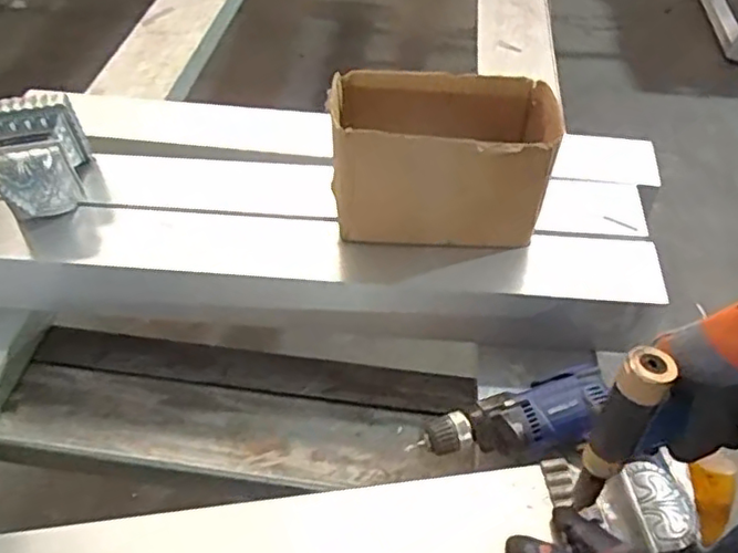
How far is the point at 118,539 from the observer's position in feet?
1.95

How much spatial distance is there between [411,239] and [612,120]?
172.9cm

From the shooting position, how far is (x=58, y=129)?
2.803ft

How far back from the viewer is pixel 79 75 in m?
2.65

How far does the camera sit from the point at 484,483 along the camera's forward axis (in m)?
0.63

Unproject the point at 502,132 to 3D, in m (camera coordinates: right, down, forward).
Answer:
(0.160, -0.172, 0.808)

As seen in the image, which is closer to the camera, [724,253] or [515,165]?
[515,165]

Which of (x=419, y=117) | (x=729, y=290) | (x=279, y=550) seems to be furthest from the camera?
(x=729, y=290)

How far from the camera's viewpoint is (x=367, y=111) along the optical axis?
0.78 metres

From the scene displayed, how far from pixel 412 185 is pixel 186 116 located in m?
0.45

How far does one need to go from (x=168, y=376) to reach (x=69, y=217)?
232mm

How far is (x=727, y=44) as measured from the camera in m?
2.46

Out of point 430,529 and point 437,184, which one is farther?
point 437,184

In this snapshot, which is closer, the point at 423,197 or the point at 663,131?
the point at 423,197

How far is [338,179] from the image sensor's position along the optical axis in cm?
76.2

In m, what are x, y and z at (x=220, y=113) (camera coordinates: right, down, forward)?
(-0.218, -0.240, 1.014)

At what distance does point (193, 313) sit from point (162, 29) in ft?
2.35

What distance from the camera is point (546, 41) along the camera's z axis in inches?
50.43

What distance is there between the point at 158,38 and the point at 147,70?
0.332ft

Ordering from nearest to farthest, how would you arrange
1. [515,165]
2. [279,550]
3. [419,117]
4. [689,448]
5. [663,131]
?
[689,448]
[279,550]
[515,165]
[419,117]
[663,131]

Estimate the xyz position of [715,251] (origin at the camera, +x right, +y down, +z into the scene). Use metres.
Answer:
(1.014, -0.073, 1.967)

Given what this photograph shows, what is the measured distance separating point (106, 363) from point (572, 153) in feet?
2.17

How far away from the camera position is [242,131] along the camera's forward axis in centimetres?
103.9
